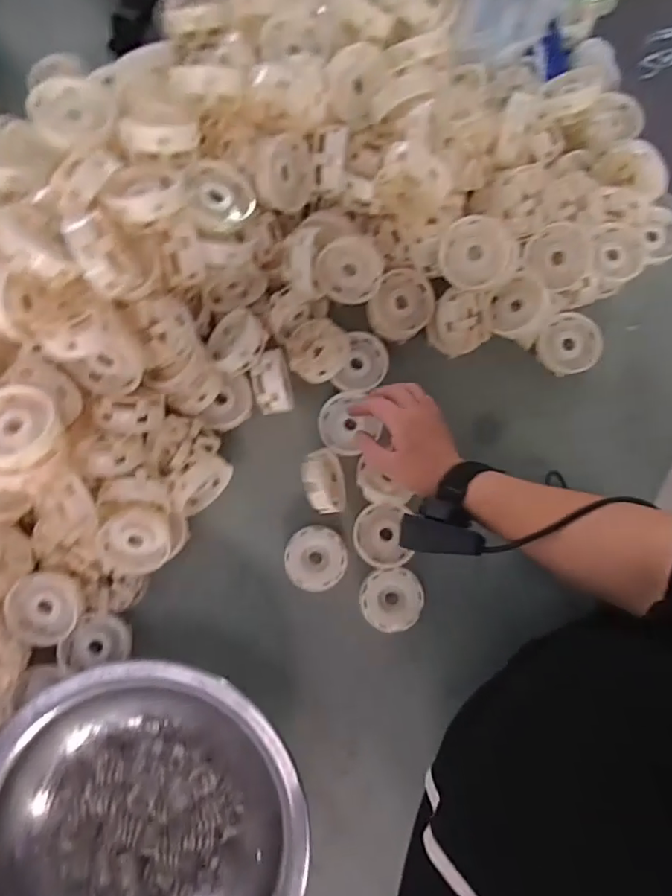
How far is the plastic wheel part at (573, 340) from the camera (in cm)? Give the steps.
Endpoints: (535, 343), (603, 343)
Actual size ~ 7.9 cm
Apparent size = 603 - 535 = 68 px
Focal length ~ 540 px
Depth = focal length * actual size / apparent size = 540 * 7.9 / 68 = 62.7 cm
